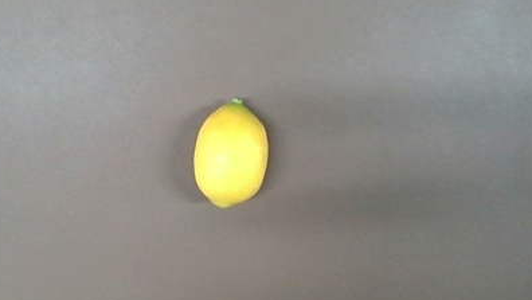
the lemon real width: 61 mm
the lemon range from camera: 429 mm
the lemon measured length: 88 mm
